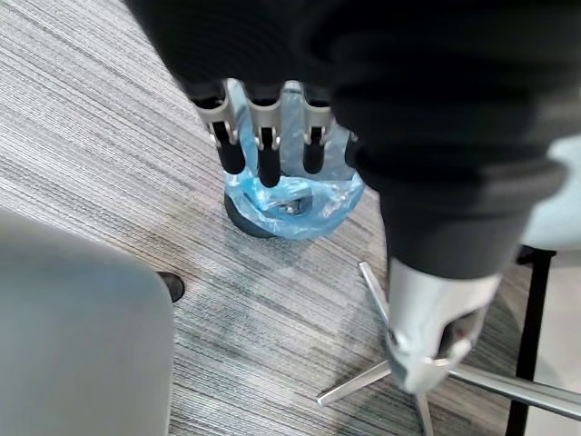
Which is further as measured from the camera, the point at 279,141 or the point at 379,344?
the point at 379,344

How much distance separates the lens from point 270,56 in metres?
0.056

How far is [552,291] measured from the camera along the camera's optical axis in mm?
770

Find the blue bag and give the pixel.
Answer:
(290,194)

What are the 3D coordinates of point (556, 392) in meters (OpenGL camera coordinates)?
(0.353, -0.229, -0.369)

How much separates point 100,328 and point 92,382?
0.024 metres

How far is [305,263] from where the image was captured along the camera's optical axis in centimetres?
62.1

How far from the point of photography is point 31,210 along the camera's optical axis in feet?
1.486

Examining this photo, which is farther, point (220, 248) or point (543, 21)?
point (220, 248)

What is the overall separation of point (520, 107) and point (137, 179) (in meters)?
0.591

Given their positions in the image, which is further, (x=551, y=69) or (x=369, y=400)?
(x=369, y=400)

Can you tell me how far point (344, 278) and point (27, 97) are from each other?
0.708 meters

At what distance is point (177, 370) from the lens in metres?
0.492

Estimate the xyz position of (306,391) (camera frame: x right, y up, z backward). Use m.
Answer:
(0.016, -0.346, -0.573)

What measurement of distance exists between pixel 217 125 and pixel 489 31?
11.2 centimetres

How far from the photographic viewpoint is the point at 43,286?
0.378ft

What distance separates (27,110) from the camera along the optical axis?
47.7 cm

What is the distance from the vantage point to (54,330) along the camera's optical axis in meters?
0.113
